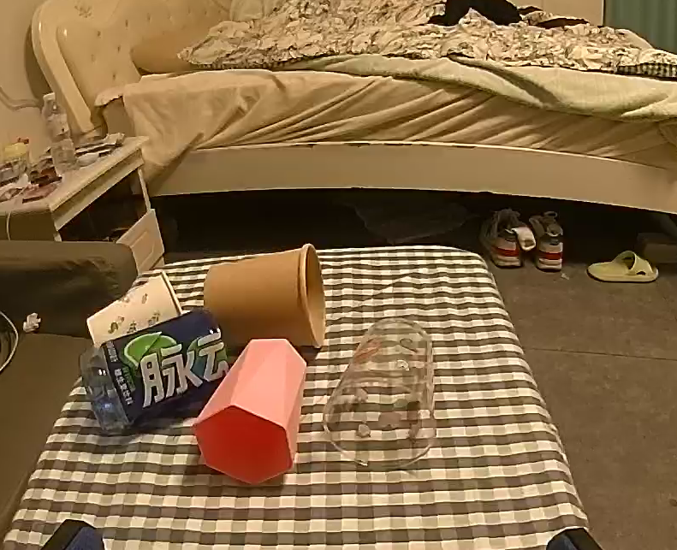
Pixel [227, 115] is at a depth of 1.45 m.
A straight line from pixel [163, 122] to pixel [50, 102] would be 0.43 m long.
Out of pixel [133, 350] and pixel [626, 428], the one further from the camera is pixel [626, 428].
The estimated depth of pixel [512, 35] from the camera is 1.50 m.
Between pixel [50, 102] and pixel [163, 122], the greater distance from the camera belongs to pixel [163, 122].
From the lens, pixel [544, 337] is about 1.25 m away.
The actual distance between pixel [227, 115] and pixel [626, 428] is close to 1.30 m.
